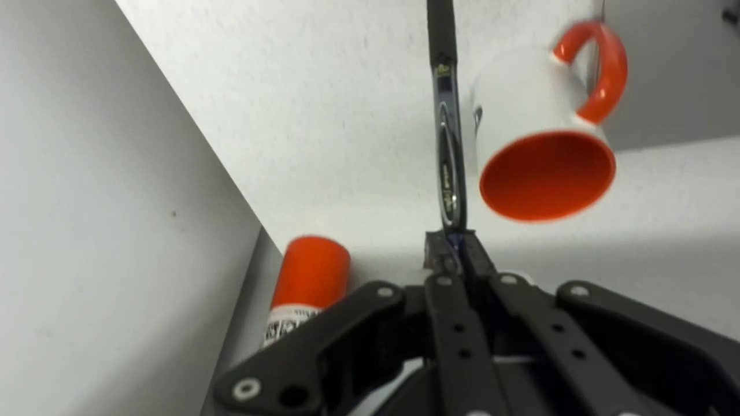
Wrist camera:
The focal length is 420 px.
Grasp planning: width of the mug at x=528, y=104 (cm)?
Just about 8.7 cm.

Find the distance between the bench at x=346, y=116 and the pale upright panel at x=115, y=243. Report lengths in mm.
It comes to 239 mm.

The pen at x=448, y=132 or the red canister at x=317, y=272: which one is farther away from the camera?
That would be the red canister.

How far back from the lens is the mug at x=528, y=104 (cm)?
Around 27.0 cm.

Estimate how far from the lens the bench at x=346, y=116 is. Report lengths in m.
Around 0.377 m.

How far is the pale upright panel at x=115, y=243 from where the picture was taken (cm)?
38.5 cm, roughly.

